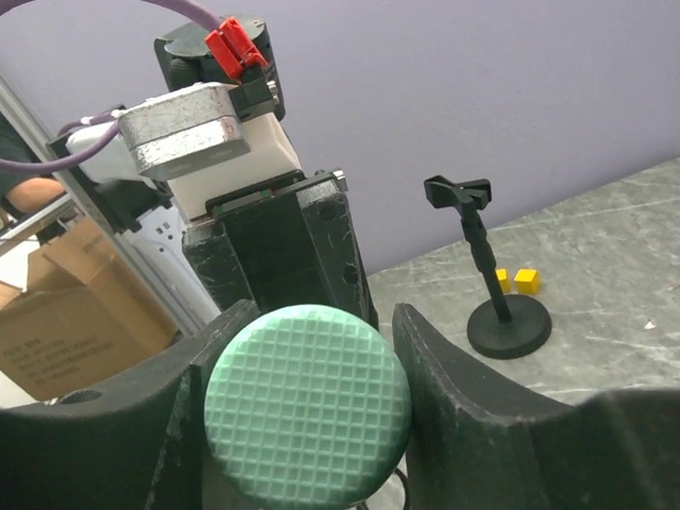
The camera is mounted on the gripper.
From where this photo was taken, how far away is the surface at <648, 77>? 74.3 centimetres
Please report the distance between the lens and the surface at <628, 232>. 67.3 centimetres
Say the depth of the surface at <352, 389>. 8.9 centimetres
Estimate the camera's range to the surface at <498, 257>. 75.7 centimetres
